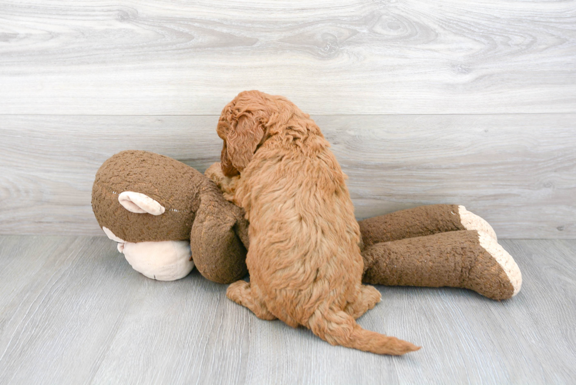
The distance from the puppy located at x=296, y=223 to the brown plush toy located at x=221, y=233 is 11.7 centimeters.
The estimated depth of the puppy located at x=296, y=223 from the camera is 65.6 centimeters.
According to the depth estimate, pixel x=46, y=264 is 83.1 centimeters from the camera.
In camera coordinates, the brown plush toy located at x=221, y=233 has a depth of 72.0 centimeters.
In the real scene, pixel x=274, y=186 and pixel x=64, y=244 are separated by 42.0 centimeters, point to point.
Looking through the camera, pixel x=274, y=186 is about 67.1 centimeters away.
